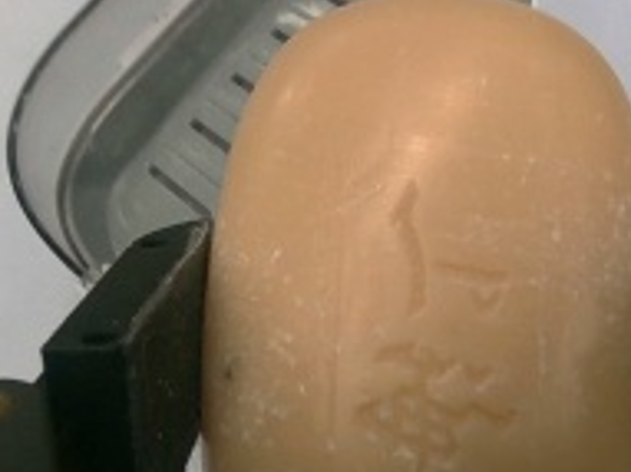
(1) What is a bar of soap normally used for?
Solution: It is used with water for washing the hands or body.
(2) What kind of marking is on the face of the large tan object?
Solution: Engraved, character-like marks
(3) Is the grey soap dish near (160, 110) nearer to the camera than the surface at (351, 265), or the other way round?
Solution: the surface at (351, 265)
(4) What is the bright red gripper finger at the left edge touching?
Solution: The gripper finger is black, not red.
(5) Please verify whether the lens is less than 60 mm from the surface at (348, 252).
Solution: no
